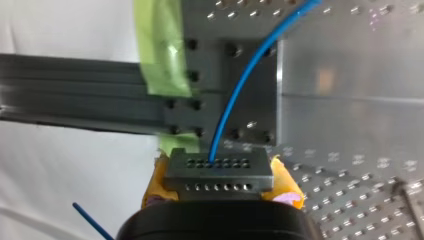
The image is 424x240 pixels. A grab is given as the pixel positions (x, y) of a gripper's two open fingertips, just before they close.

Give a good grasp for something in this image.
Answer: [[232, 98], [284, 17]]

